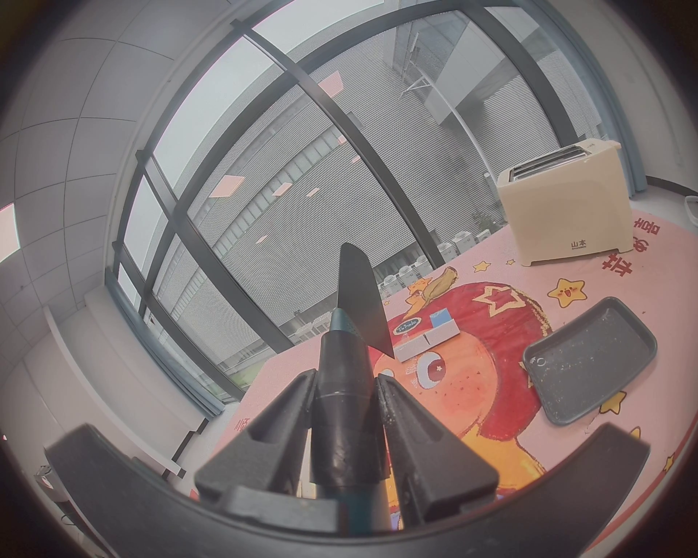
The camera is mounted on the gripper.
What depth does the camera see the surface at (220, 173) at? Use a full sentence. The camera sees the surface at (220, 173) at a depth of 1153mm.
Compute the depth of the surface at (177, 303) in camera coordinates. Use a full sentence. The surface at (177, 303) appears at a camera distance of 1730mm.
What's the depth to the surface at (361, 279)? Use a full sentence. The distance between the lens and the surface at (361, 279) is 163mm.
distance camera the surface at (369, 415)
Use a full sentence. The surface at (369, 415) is at a depth of 67mm.
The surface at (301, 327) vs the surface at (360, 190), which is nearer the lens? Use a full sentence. Comparing the surface at (301, 327) with the surface at (360, 190), the nearer to the camera is the surface at (360, 190).
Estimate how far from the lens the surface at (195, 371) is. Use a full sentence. From the viewpoint of this photo, the surface at (195, 371) is 2225mm away.
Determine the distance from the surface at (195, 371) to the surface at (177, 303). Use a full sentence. Measured point to point, the surface at (195, 371) and the surface at (177, 303) are 1282mm apart.
